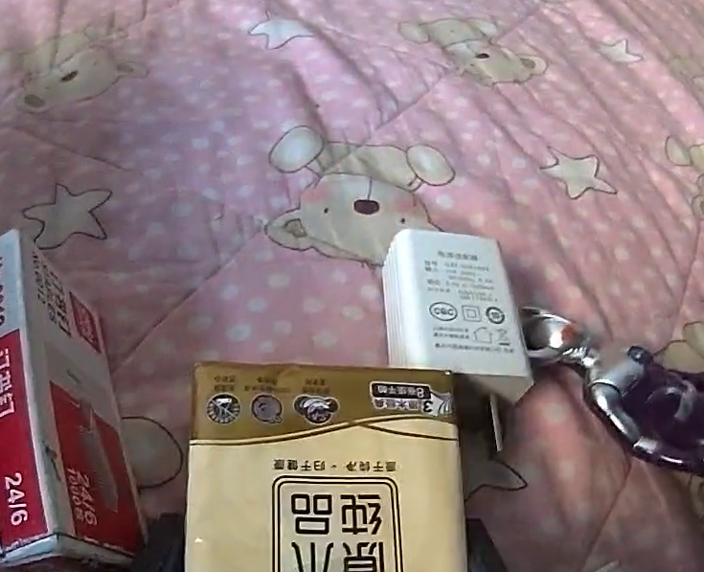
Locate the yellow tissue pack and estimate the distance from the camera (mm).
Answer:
(323, 566), 92 mm

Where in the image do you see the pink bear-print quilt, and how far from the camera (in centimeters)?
(326, 58), 22.4 centimeters

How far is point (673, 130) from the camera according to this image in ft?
0.81

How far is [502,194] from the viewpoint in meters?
0.19

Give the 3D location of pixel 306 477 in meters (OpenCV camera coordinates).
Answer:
(-0.008, 0.034, 0.100)

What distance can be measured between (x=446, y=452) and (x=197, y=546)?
5.0 centimetres

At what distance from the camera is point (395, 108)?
0.21 metres

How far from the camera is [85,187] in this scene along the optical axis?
166 millimetres

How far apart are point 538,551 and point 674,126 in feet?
0.72

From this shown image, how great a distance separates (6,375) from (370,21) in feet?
0.73

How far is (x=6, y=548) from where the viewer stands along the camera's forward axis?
73 mm

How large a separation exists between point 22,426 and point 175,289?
0.07 metres

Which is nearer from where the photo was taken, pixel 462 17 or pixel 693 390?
pixel 693 390

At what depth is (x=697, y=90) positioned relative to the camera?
292 millimetres

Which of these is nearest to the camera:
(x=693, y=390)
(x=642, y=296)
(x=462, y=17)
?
(x=693, y=390)

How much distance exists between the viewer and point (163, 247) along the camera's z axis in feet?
0.52

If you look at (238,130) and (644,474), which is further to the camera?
(238,130)

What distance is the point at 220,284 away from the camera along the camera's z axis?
153mm

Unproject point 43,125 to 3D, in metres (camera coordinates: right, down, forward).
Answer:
(-0.105, -0.060, 0.182)
